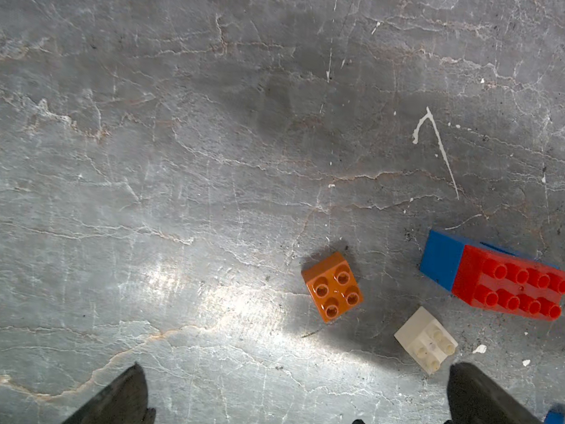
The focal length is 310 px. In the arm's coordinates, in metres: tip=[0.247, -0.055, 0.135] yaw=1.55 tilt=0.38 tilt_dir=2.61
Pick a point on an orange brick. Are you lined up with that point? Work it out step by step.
Orange brick: pixel (331, 282)
Spot straight below the gripper: (268, 264)
Gap right in the picture ~ 0.040 m
Gap up in the picture ~ -0.008 m
Picture right, in the arm's axes = (cos(yaw), sin(yaw)) = (cos(1.55), sin(1.55)) = (0.021, 1.000)
Picture up, in the arm's axes = (-sin(yaw), cos(yaw)) = (-1.000, 0.021)
Move = gap right * picture right + gap up * picture up = 0.040 * (0.021, 1.000) + (-0.008) * (-1.000, 0.021) = (0.009, 0.040) m
Goal = tip + move = (0.247, -0.055) + (0.009, 0.040) = (0.256, -0.015) m
Length of the move = sqrt(0.009**2 + 0.040**2) = 0.041 m
Lined up (within 0.02 m)? 0.041 >= 0.02, so no
